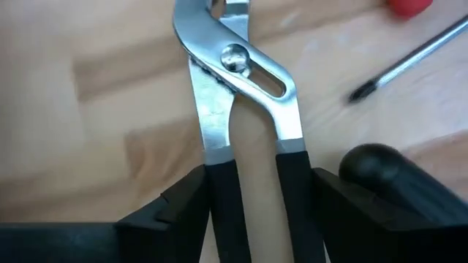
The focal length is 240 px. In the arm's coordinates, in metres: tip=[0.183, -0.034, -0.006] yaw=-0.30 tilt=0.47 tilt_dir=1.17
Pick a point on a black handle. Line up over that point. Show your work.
Black handle: at (293, 164)
Where the gripper would land: (257, 175)
Error right in the image ≈ 0.012 m
Error up in the image ≈ 0.005 m
Image right, in the arm's axes = (cos(yaw), sin(yaw)) = (cos(-0.30), sin(-0.30)) = (0.955, -0.296)
Image up, in the arm's axes = (-sin(yaw), cos(yaw)) = (0.296, 0.955)
Move = error right · image right + error up · image up = 0.012 · (0.955, -0.296) + 0.005 · (0.296, 0.955) = (0.013, 0.001) m
Target = tip + move = (0.183, -0.034) + (0.013, 0.001) = (0.196, -0.033) m
Length of the move = √(0.013² + 0.001²) = 0.013 m
Lined up to begin with (within 0.02 m)? 0.013 < 0.02, so yes
